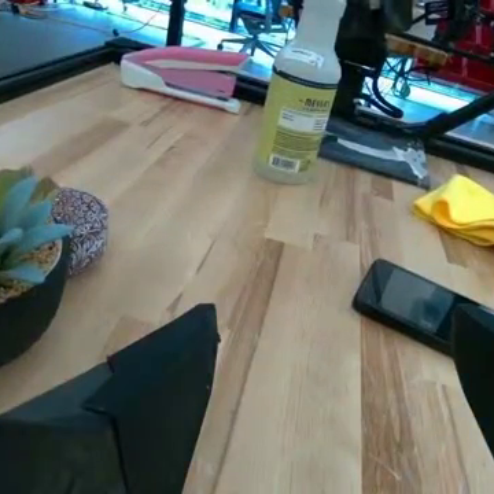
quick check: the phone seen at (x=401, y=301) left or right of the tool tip right
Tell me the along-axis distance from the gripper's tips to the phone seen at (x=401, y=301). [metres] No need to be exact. 0.25 metres
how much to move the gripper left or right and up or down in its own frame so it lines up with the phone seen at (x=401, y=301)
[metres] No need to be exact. 0.08 metres to the right and 0.12 metres down
